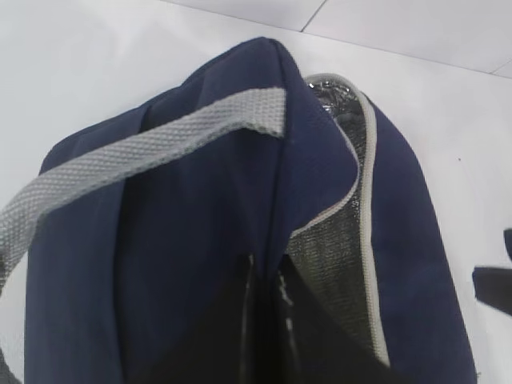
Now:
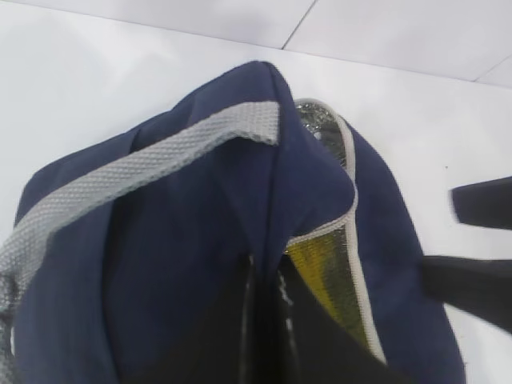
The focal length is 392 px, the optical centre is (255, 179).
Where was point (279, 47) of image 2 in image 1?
[298, 30]
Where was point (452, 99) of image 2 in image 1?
[468, 91]
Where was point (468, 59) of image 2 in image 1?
[487, 51]
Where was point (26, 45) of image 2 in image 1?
[44, 16]
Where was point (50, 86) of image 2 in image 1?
[67, 59]
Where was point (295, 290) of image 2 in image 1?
on the gripper
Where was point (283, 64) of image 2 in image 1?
[301, 46]
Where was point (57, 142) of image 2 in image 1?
[74, 116]
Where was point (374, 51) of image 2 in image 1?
[394, 38]
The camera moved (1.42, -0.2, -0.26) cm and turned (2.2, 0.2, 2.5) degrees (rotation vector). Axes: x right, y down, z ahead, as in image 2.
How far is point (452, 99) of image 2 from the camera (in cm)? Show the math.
Match in image 1: (468, 91)
Lens distortion: small
Without the rotation = (468, 91) rotated by (-2.2, -0.2, -2.5) degrees = (461, 98)
Parallax in x = 461 − 452 = 9 px, too small to triangulate
Estimated depth ≈ 68.2 cm
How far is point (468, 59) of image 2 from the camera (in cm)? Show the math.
Match in image 1: (487, 51)
Lens distortion: small
Without the rotation = (487, 51) rotated by (-2.2, -0.2, -2.5) degrees = (477, 58)
Parallax in x = 477 − 468 = 9 px, too small to triangulate
Estimated depth ≈ 64.3 cm
